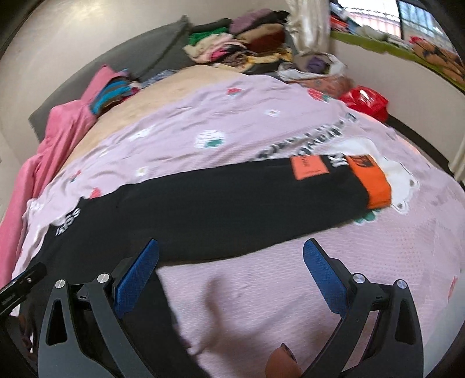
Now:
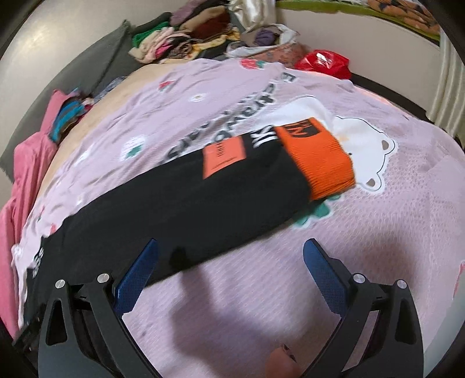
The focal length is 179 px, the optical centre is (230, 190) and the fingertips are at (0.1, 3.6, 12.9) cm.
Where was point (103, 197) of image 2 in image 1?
[182, 175]
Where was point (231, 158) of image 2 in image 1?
[316, 171]
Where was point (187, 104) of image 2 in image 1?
[263, 116]
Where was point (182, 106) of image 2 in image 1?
[259, 116]
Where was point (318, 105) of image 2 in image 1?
[373, 146]
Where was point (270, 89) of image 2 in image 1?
[339, 124]
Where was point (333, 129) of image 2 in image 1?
[380, 166]
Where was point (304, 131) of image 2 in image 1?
[364, 163]
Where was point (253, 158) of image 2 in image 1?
[332, 174]
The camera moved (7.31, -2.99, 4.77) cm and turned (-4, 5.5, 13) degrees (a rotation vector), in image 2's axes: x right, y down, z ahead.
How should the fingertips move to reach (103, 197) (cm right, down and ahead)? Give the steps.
Same point in image 1: (182, 175)
Lens distortion: too large to triangulate
Estimated depth ≈ 18.0 cm
Right of the camera ≈ -15.9 cm
Down from the camera ≈ 0.9 cm
From the fingertips = (right, down, depth) − fingertips = (-15.9, 0.9, 18.0) − (0.1, 3.6, 12.9) = (-16.0, -2.7, 5.1) cm
Would closing now pinch that exact spot? no
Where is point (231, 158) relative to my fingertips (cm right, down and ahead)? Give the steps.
Same point in image 1: (316, 171)
Lens distortion: too large to triangulate
Estimated depth ≈ 14.1 cm
Right of the camera = (x − centre x) × depth ÷ focal length = (231 − 230) × 14.1 ÷ 179 = 0.1 cm
Down from the camera = (y − centre y) × depth ÷ focal length = (158 − 190) × 14.1 ÷ 179 = -2.5 cm
From the fingertips = (right, down, depth) − fingertips = (0.1, -2.5, 14.1) − (0.1, 3.6, 12.9) = (0.0, -6.1, 1.2) cm
Would closing now pinch that exact spot? no
